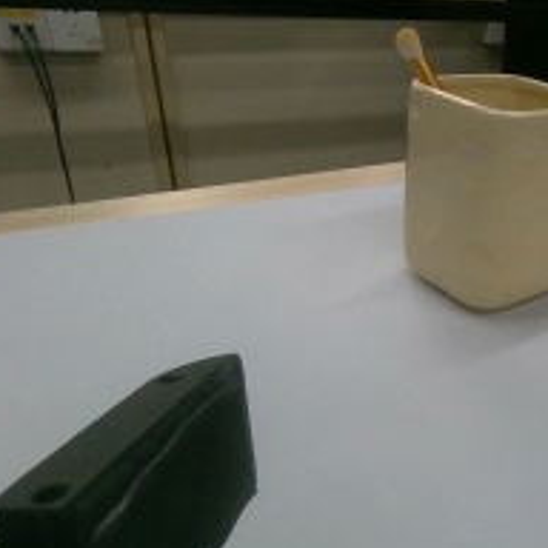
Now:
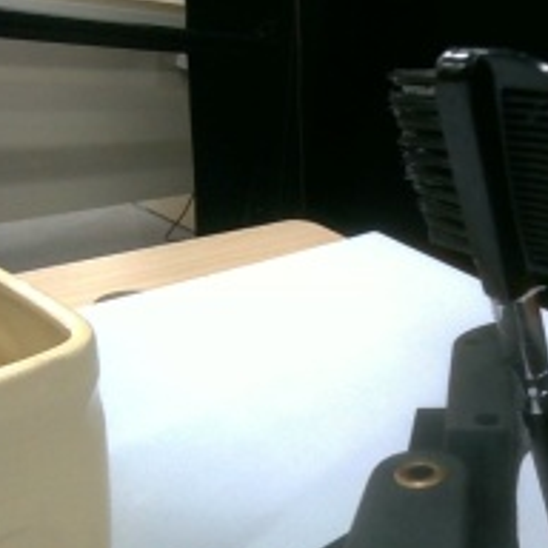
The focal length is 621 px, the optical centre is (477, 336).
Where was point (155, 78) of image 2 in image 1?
[467, 54]
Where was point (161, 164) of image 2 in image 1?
hidden
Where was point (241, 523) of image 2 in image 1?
out of view
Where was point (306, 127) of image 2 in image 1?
out of view
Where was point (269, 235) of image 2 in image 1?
out of view
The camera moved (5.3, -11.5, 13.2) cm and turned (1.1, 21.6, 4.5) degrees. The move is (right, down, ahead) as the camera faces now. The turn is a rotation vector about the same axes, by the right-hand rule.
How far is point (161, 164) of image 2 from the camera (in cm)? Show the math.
In image 1: hidden, so can't triangulate
Depth by eye ≈ 164.5 cm
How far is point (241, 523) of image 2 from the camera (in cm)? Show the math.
In image 1: out of view, so can't triangulate
Depth by eye ≈ 27.9 cm
